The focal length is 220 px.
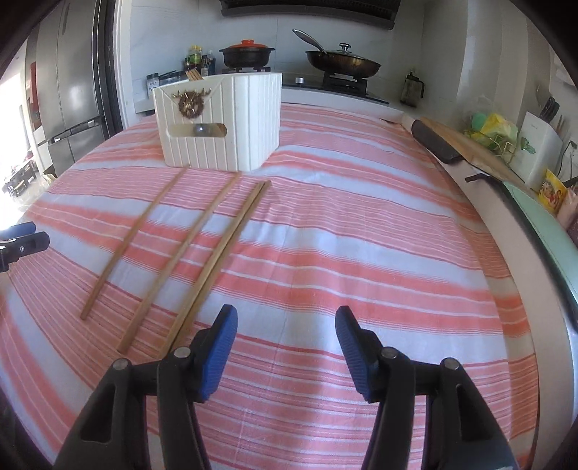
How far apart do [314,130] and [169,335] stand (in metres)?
0.427

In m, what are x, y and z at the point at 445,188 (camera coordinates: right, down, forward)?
(0.276, -0.106, 0.299)

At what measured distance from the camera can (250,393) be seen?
10.6 centimetres

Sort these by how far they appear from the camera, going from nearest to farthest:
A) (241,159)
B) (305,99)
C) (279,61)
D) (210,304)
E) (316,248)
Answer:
(210,304)
(316,248)
(241,159)
(305,99)
(279,61)

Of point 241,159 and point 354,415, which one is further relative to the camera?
point 241,159

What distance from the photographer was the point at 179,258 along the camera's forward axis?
0.169 m

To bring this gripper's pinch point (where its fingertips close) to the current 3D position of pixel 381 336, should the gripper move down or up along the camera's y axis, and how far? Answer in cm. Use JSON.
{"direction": "down", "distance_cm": 2.3}

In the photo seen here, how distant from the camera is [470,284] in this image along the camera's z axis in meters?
0.163

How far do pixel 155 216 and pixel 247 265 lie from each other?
123 millimetres

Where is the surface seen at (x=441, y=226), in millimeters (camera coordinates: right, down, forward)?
(189, -29, 220)

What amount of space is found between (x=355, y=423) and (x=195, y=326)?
0.117 m

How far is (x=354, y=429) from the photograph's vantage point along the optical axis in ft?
0.298

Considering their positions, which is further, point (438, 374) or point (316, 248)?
point (316, 248)

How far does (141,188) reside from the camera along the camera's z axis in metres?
0.239

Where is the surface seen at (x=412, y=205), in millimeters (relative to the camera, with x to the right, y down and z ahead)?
(161, -56, 244)

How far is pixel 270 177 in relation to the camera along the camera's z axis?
0.846 feet

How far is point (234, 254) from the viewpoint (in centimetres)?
17.7

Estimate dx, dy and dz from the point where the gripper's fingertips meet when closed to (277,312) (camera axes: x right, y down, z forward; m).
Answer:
(-0.006, 0.006, 0.016)

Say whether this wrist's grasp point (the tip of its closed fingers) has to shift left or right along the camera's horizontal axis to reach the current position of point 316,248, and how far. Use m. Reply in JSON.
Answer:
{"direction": "right", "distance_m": 0.025}

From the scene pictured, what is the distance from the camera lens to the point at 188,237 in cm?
18.0

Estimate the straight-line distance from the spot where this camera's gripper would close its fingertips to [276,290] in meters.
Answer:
0.030

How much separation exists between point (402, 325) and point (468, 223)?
220mm

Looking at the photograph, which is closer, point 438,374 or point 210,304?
point 438,374

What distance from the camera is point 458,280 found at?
16.7 cm

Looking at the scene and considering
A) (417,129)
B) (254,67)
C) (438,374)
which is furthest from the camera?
(254,67)

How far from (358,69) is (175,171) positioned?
0.806 meters

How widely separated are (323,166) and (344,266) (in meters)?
0.175
